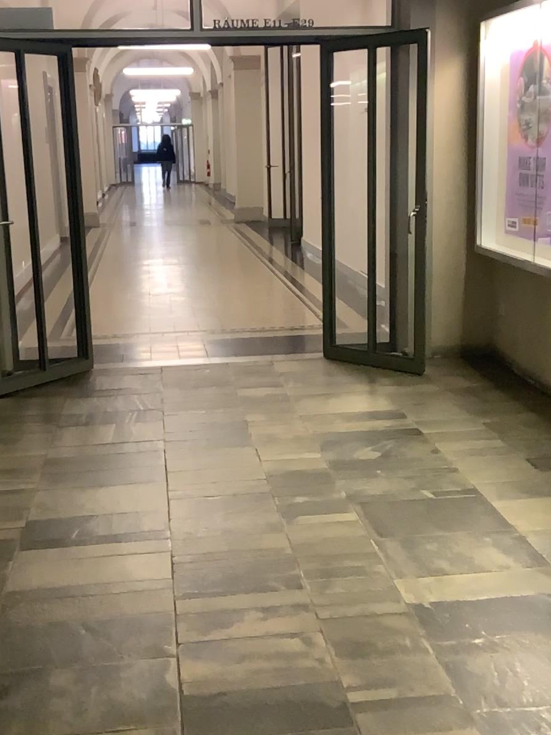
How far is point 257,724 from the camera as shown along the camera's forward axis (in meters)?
2.60

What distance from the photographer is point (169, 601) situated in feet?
10.8

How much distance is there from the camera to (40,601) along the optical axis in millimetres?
3312

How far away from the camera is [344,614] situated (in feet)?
10.4

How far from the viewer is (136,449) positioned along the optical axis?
4.89 metres

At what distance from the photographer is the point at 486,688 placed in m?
2.75

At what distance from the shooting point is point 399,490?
4.25 meters

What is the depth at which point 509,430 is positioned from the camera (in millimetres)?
4985

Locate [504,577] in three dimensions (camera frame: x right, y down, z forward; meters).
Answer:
(0.79, 0.73, 3.41)

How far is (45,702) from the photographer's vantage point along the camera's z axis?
8.94 feet
